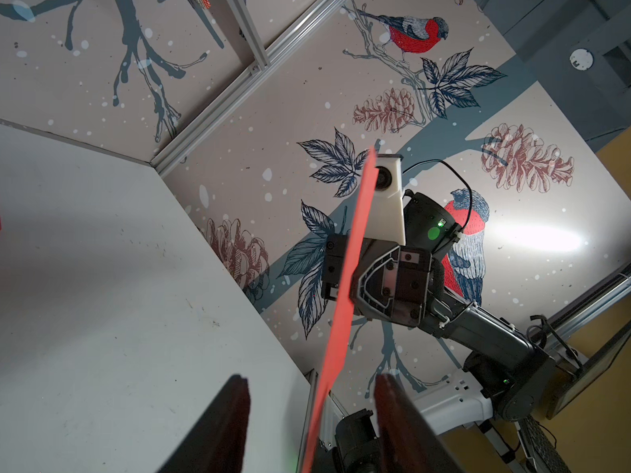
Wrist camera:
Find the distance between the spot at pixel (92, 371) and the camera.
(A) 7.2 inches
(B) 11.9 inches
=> (B) 11.9 inches
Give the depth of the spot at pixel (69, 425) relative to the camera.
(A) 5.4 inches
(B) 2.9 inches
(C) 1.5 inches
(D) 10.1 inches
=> (D) 10.1 inches
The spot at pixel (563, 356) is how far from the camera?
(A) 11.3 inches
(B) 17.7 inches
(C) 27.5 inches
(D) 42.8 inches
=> (C) 27.5 inches
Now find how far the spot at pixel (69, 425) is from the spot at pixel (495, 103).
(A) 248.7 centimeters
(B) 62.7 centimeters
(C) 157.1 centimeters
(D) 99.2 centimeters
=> (D) 99.2 centimeters
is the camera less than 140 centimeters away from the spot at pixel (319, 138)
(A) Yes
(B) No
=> (A) Yes
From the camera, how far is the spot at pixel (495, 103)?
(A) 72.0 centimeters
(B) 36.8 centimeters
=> (A) 72.0 centimeters
